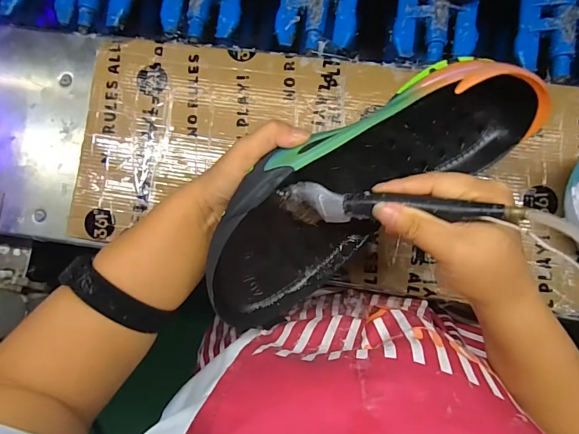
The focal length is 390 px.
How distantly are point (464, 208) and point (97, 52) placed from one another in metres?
0.42

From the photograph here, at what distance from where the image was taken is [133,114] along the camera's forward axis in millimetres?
437

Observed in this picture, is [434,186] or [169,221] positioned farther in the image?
[169,221]

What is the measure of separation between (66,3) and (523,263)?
589 millimetres

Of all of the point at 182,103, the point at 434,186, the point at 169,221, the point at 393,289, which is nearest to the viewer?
the point at 434,186

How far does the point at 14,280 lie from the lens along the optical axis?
18.67 inches

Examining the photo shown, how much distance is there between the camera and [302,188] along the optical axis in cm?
28.3

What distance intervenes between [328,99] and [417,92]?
0.481ft

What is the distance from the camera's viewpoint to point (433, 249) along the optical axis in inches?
9.31

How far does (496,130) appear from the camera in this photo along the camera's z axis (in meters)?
0.31

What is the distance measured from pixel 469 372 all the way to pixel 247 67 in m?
0.35

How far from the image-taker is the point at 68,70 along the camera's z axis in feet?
1.51

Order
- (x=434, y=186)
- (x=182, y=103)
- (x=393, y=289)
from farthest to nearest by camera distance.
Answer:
1. (x=182, y=103)
2. (x=393, y=289)
3. (x=434, y=186)

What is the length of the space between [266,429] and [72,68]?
45.4 cm

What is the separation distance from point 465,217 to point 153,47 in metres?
0.38

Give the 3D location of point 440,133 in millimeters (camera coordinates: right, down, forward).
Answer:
(120, -67, 307)

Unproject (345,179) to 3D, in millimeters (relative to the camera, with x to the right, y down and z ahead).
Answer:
(43, -29, 299)

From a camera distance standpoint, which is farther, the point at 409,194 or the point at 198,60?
the point at 198,60

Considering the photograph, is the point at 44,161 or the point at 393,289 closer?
the point at 393,289

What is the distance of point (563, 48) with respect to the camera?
423 millimetres

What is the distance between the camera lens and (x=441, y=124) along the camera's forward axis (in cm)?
30.4

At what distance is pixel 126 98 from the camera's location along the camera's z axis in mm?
439

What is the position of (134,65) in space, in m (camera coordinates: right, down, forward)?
(-0.171, -0.168, 0.441)
